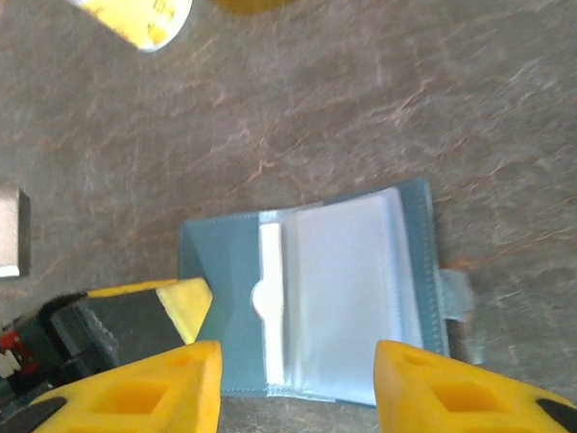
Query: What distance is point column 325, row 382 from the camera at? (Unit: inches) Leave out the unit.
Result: 7.3
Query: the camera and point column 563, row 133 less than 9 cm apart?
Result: Nope.
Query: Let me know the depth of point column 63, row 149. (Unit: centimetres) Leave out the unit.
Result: 36.0
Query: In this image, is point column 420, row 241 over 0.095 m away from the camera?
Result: Yep.
